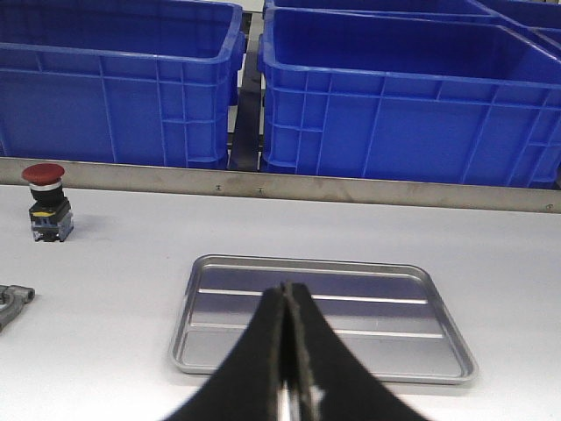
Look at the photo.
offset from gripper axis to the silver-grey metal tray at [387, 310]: Right: 9.6 cm / down: 16.5 cm
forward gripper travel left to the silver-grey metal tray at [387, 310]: 24.2 cm
